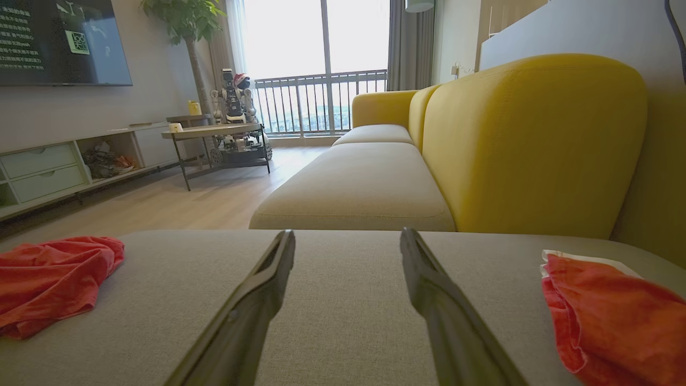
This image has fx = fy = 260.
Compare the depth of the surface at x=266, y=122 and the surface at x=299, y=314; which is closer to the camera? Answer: the surface at x=299, y=314
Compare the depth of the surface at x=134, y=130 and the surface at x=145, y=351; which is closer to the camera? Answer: the surface at x=145, y=351
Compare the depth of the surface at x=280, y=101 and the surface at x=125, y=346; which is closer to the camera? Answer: the surface at x=125, y=346
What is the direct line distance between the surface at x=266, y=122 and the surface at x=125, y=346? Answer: roughly 14.4 ft
